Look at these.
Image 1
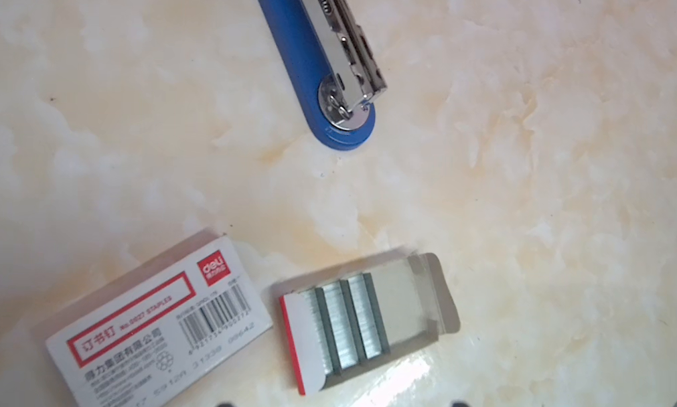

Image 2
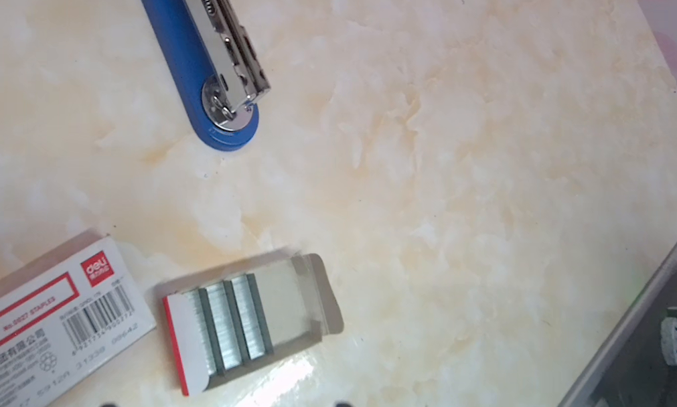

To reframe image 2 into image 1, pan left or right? Left.
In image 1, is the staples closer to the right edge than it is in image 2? Yes.
